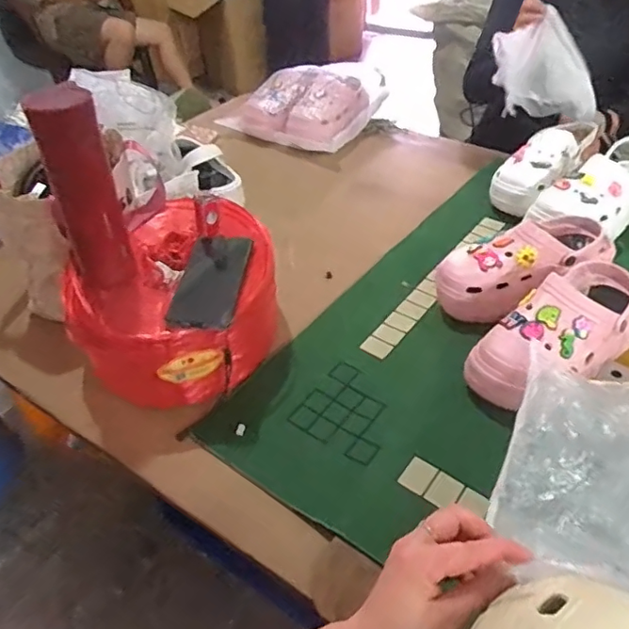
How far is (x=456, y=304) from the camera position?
758 millimetres

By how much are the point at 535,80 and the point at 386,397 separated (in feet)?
2.291

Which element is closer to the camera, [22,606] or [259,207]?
[259,207]

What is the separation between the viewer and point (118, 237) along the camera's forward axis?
693mm

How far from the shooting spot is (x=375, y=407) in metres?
0.680

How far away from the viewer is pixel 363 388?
0.708 metres

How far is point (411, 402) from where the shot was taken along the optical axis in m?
0.676

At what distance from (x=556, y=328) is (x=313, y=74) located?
878mm

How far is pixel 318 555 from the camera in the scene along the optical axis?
1.803 ft

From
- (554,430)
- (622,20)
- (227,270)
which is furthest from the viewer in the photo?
(622,20)

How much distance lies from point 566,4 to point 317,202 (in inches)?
29.43

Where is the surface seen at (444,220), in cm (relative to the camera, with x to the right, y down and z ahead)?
(23.6, -17.0, 100.9)

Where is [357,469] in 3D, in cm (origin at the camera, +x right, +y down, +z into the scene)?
(4.7, 17.1, 61.5)

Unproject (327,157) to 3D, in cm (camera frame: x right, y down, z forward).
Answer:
(2.6, -32.3, 115.1)

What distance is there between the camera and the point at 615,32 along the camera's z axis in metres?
1.219

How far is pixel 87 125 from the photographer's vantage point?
0.590 m

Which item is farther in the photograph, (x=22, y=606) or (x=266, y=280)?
(x=22, y=606)

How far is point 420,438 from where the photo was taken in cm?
63.7

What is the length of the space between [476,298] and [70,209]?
0.523 metres

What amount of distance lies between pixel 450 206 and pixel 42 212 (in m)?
0.696

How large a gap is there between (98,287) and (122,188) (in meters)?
0.190

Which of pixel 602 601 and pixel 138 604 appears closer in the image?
pixel 602 601

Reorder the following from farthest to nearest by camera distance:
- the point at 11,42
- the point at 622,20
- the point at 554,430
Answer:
the point at 11,42 → the point at 622,20 → the point at 554,430
